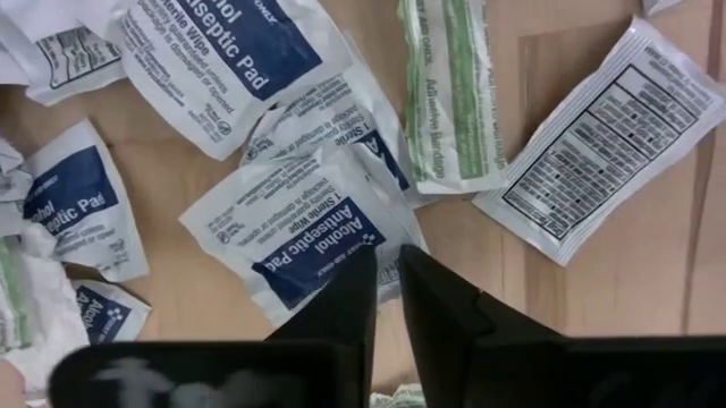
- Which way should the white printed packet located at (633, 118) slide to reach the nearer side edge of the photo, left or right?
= right
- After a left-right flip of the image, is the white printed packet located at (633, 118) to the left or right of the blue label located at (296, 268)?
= left
